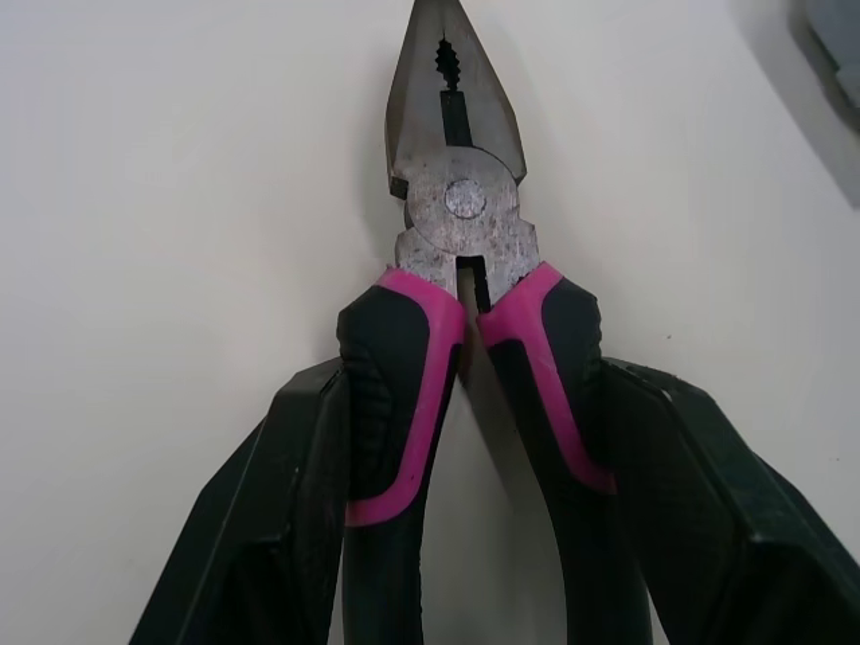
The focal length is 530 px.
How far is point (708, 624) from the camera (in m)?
0.06
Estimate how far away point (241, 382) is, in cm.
10.4
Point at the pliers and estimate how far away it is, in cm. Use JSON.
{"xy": [452, 133], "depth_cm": 10.0}
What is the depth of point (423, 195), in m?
0.10
